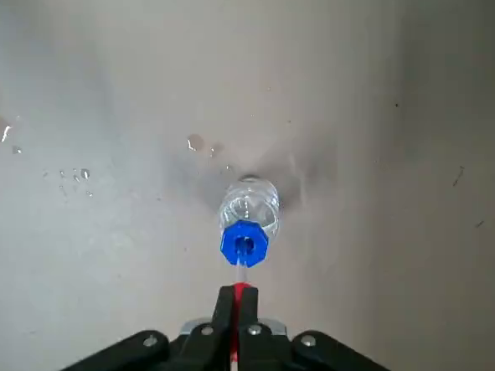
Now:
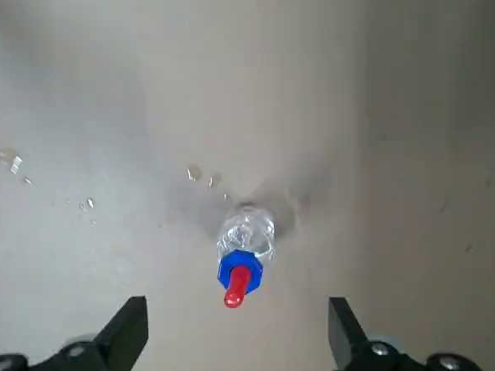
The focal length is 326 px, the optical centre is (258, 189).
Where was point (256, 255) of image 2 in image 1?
[261, 226]
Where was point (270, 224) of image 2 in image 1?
[275, 196]
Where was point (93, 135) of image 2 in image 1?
[87, 102]
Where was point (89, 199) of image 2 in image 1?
[84, 171]
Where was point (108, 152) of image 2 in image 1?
[103, 121]
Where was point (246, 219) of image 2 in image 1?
[250, 190]
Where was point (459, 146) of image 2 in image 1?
[474, 116]
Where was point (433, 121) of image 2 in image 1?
[448, 89]
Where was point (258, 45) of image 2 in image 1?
[263, 4]
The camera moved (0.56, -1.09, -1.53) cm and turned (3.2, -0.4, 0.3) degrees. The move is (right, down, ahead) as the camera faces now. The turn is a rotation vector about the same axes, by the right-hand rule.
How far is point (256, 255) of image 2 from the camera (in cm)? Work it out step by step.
Match in image 1: (261, 226)
Lens distortion: small
Corrected for the turn = (261, 226) rotated by (-3.2, 0.4, -0.3) degrees = (264, 245)
Parallax in y = 245 − 255 = -10 px
Pixels from centre = 245 − 189 = 56 px
Depth = (focal length × move down − pixels from centre × move ahead) / parallax = (326 × (-1.09) − 56 × (-1.53)) / (-10) = (-355.34 − (-85.68)) / (-10) = -269.66 / (-10) = 27.0 cm
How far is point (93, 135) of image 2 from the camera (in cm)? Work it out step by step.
Match in image 1: (87, 102)
Lens distortion: small
Corrected for the turn = (87, 102) rotated by (-3.2, 0.4, -0.3) degrees = (92, 122)
Parallax in y = 122 − 135 = -13 px
Pixels from centre = 122 − 189 = -67 px
Depth = (focal length × move down − pixels from centre × move ahead) / parallax = (326 × (-1.09) − (-67) × (-1.53)) / (-13) = (-355.34 − 102.51) / (-13) = -457.85 / (-13) = 35.2 cm
